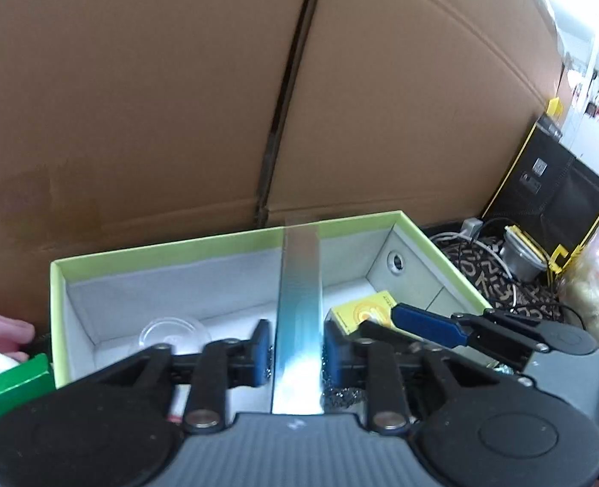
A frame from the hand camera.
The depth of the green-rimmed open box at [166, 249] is 17.5cm.
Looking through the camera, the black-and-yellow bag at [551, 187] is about 41.8cm away.
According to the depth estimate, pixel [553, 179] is 41.2cm from the camera.
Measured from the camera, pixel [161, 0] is 11.3cm away.
